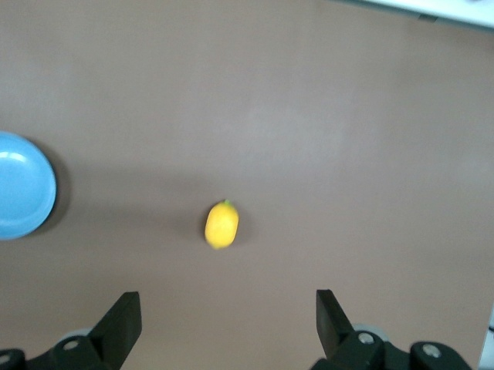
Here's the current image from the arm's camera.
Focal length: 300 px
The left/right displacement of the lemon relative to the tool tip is 0.035 m left.
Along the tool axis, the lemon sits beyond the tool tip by 0.379 m.
